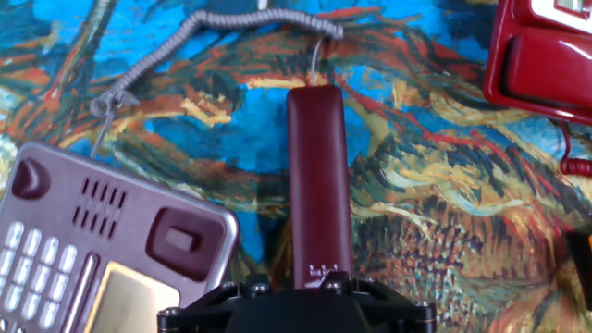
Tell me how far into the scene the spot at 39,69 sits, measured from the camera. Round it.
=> roughly 38 cm
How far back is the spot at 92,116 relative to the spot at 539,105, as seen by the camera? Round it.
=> roughly 6 cm
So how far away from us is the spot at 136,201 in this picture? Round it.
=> roughly 32 cm
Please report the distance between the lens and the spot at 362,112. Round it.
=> roughly 37 cm
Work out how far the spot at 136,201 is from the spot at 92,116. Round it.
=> roughly 11 cm
